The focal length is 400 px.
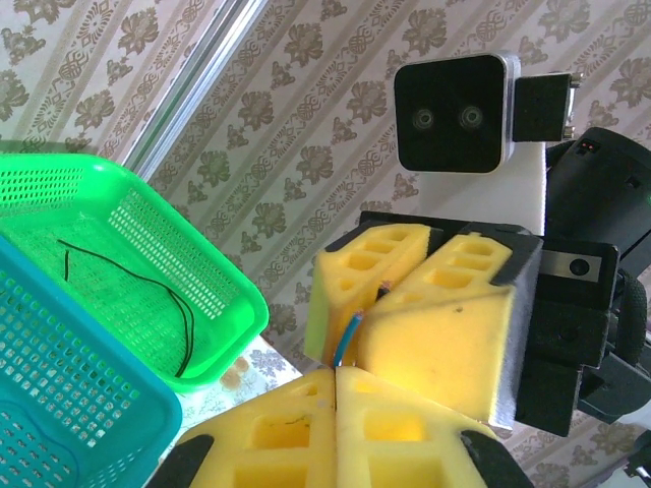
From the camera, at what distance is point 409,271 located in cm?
12.0

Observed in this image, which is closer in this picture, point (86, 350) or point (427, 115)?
point (427, 115)

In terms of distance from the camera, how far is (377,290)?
104 millimetres

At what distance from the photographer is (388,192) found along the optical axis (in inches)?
26.54

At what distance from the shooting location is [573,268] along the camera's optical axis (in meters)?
0.140

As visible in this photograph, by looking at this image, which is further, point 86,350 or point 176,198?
point 176,198

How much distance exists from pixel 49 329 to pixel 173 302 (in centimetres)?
25.1

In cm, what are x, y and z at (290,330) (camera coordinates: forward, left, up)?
(77.4, 7.5, -16.8)

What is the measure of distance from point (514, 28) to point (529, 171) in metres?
0.552

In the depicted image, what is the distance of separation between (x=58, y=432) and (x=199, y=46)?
0.582 metres

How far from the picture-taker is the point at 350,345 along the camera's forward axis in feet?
0.296

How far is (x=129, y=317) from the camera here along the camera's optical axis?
0.543 metres

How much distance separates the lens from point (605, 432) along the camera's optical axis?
0.636 meters

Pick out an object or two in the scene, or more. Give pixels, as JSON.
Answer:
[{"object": "blue cable", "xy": [353, 326]}]

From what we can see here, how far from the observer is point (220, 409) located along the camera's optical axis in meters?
0.540

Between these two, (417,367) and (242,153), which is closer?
(417,367)

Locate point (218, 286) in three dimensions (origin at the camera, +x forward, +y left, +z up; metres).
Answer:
(0.637, 0.178, -0.067)

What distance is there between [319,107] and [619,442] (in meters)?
0.736
